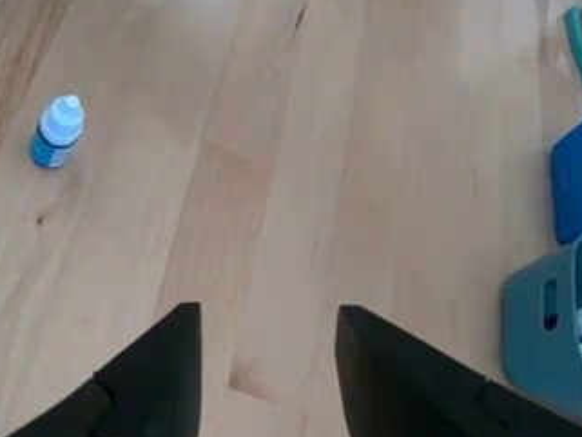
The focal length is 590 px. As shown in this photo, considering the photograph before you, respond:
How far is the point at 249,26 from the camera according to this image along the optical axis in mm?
380

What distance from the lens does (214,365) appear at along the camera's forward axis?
285 millimetres

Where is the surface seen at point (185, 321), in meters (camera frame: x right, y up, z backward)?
(-0.017, -0.017, -0.094)

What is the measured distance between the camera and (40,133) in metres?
0.25

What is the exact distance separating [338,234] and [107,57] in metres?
0.17

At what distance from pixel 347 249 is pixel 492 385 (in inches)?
11.08

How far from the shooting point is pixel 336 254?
1.156ft

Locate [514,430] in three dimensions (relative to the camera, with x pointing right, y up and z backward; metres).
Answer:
(0.023, -0.022, -0.065)

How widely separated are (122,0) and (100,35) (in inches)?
1.22

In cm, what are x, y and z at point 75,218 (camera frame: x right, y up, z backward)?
(-10.3, 0.0, -27.2)

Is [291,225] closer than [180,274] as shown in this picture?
No

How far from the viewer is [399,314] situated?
36.2 centimetres

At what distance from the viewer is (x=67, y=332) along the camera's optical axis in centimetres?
25.2

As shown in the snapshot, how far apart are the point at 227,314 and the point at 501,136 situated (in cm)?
29.4

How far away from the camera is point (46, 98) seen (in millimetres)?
285

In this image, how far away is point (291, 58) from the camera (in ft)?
1.28

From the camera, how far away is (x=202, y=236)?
1.006 ft

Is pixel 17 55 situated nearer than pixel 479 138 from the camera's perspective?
Yes

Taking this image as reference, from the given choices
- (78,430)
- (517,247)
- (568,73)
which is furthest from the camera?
(568,73)

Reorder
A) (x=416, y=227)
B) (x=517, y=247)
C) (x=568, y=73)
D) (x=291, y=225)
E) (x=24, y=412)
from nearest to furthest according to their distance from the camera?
(x=24, y=412) < (x=291, y=225) < (x=416, y=227) < (x=517, y=247) < (x=568, y=73)

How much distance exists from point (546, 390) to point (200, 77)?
0.28 m

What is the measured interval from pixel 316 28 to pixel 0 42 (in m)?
0.21

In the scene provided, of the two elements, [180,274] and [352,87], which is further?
[352,87]
